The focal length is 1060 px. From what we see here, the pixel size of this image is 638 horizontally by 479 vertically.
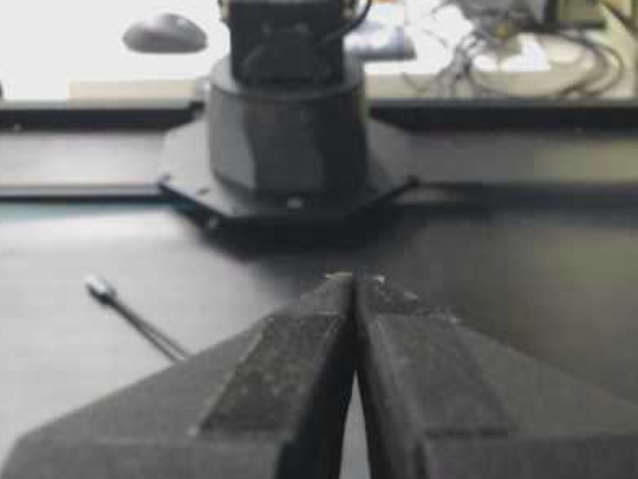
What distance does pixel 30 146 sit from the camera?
818 mm

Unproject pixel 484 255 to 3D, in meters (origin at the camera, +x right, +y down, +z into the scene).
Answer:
(0.106, 0.010, 0.671)

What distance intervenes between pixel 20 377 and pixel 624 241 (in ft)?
1.276

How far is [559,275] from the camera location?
65.2 centimetres

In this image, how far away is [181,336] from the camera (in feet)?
1.931

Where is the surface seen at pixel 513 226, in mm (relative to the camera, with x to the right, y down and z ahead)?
(131, -9, 708)

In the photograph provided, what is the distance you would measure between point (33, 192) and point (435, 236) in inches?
10.93

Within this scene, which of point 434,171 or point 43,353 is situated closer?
point 43,353

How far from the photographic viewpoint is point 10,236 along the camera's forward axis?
2.264 ft

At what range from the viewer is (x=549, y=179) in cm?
77.3

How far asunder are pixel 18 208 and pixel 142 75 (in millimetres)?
367

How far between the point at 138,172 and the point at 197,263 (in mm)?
146

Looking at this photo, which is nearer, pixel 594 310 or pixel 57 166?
pixel 594 310

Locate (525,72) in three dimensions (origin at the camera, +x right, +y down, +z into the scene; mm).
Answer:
(206, -167, 1055)

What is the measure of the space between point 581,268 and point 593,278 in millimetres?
12

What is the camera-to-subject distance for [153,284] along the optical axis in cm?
63.8

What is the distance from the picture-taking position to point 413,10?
4.017 feet

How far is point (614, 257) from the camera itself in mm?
673

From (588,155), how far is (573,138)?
0.032 metres

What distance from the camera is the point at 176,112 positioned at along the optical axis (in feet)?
2.774
